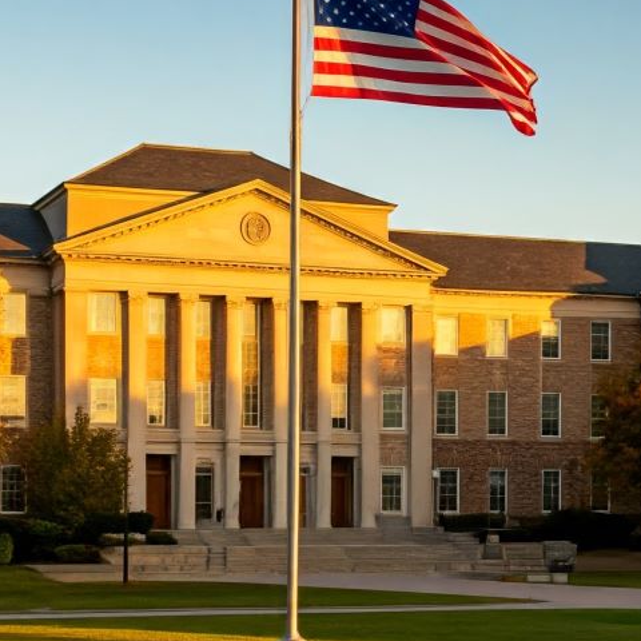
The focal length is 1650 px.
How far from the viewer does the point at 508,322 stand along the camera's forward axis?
7517cm

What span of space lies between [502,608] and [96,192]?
37.4m

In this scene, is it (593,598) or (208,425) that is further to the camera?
(208,425)

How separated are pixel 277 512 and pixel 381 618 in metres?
39.0

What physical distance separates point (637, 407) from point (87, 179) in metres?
25.0

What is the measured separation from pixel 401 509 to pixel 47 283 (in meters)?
17.8

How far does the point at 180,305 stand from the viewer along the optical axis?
66698 millimetres

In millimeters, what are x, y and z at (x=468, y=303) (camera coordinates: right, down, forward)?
(6689, -756, 74483)

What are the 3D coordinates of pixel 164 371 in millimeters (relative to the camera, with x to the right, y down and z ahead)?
(-6331, 2093, 67511)

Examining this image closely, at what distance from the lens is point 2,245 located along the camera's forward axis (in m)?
68.5

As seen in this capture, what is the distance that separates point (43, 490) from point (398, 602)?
26834mm

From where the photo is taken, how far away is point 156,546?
5922 cm

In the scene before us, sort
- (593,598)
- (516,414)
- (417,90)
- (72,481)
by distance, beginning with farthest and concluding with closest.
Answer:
(516,414) → (72,481) → (593,598) → (417,90)

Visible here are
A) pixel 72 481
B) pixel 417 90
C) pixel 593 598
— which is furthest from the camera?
pixel 72 481

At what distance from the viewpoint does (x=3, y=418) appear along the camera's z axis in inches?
2646

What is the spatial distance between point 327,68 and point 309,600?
19410 mm

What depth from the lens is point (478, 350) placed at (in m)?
74.7

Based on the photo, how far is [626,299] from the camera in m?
76.6

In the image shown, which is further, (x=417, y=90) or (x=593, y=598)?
(x=593, y=598)

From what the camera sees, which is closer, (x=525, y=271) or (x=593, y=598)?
(x=593, y=598)

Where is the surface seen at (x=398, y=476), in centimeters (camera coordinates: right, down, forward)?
(336, 668, 7083)

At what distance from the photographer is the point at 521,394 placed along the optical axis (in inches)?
2960

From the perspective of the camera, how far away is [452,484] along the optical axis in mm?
74180
